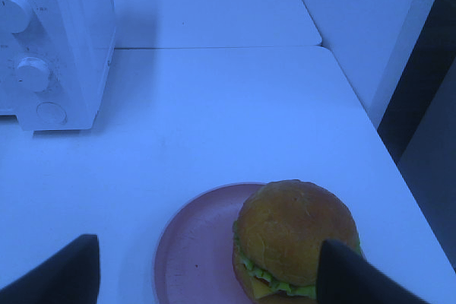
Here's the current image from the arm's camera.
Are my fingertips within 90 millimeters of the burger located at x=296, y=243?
Nope.
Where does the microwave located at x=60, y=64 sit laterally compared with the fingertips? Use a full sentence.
The lateral move that lines the hand up with the microwave located at x=60, y=64 is 168 millimeters to the left.
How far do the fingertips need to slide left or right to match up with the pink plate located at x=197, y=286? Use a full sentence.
For the fingers to line up with the pink plate located at x=197, y=286, the hand should shift 11 millimeters to the left.
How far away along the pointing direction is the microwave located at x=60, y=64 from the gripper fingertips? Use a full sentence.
The remaining forward travel before the fingers are even with the microwave located at x=60, y=64 is 355 millimeters.
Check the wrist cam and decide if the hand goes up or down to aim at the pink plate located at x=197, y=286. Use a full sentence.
To face the pink plate located at x=197, y=286 head-on, the arm should shift in its camera frame down.
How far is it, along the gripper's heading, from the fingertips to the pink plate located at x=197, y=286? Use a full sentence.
Along the tool axis, the pink plate located at x=197, y=286 sits beyond the tool tip by 201 millimeters.
